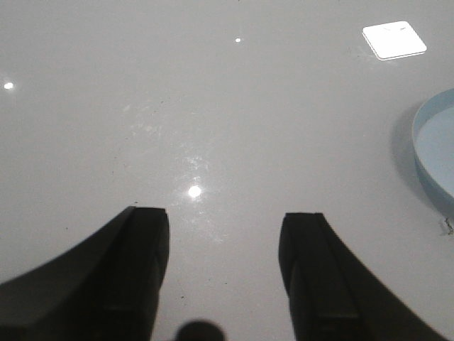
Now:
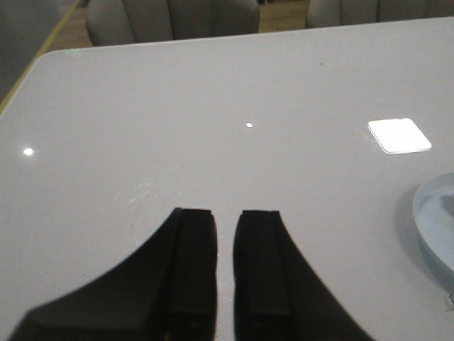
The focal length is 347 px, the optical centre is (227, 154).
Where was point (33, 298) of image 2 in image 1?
[20, 255]
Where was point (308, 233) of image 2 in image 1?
[301, 166]
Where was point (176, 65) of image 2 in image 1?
out of view
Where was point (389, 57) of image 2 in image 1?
out of view
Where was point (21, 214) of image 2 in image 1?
out of view
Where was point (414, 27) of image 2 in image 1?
out of view
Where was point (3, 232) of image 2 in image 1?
out of view
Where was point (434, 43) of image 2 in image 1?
out of view
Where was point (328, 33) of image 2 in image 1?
out of view
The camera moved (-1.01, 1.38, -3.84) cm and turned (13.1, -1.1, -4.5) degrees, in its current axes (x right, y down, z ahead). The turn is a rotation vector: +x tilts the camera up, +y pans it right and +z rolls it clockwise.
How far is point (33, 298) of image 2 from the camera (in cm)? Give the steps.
Same point in image 1: (20, 255)
Lens distortion: small
Without the rotation = (20, 255) rotated by (-13.1, 1.1, 4.5) degrees = (-1, 328)
Shift in x = -1 - 33 = -34 px
Pixels from centre = -1 - 227 = -228 px
Depth = (focal length · move right - pixels from centre · move ahead) / shift = (347 · (-1.01) - (-228) · (-3.84)) / (-34) = (-350.47 - 875.52) / (-34) = -1225.99 / (-34) = 36.1 cm
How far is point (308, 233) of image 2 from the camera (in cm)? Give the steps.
Same point in image 1: (301, 166)
Lens distortion: small
Without the rotation = (301, 166) rotated by (-13.1, 1.1, 4.5) degrees = (306, 254)
Shift in y = 254 - 233 = 21 px
Pixels from centre = 254 - 154 = 100 px
Depth = (focal length · move down - pixels from centre · move ahead) / shift = (347 · 1.38 - 100 · (-3.84)) / 21 = (478.86 - (-384)) / 21 = 862.86 / 21 = 41.1 cm
